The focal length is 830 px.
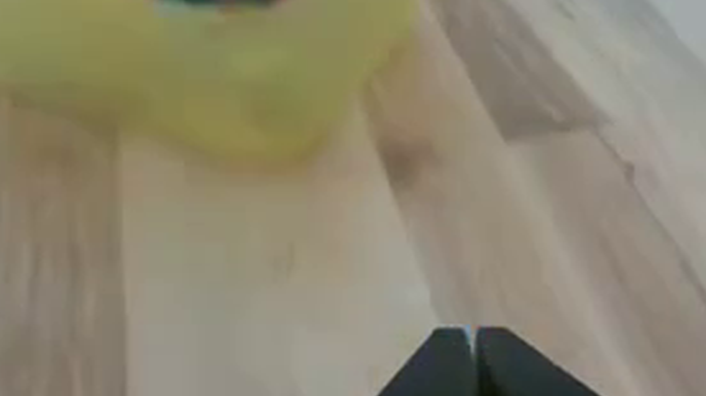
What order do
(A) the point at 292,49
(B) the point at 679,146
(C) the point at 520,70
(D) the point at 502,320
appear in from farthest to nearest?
(C) the point at 520,70
(B) the point at 679,146
(A) the point at 292,49
(D) the point at 502,320

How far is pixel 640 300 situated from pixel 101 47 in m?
0.185

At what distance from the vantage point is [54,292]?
25.4 cm

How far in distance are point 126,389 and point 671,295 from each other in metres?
0.156

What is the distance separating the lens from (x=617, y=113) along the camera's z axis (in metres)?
0.295

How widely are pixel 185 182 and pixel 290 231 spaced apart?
0.044 m

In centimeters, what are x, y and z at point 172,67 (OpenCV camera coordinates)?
(-5.6, -4.1, 26.4)

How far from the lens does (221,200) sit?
0.277 m

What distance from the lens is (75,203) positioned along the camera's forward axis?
0.920 feet

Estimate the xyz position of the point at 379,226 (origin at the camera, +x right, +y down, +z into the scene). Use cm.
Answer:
(0.9, 0.9, 26.4)

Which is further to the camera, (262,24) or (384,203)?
(384,203)

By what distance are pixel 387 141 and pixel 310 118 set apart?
2.9cm

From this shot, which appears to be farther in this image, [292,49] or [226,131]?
[226,131]

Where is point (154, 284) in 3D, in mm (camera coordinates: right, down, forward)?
(-59, 26, 253)

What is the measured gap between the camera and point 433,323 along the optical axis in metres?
0.236

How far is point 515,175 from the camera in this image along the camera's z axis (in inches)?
10.88

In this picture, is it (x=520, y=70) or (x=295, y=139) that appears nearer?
(x=295, y=139)

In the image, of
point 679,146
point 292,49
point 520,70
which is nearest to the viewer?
point 292,49

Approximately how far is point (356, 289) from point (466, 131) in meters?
0.079

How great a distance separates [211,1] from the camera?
0.326 m

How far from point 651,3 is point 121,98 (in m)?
0.215

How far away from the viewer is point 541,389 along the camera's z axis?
0.084m

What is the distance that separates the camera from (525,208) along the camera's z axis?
0.265 meters
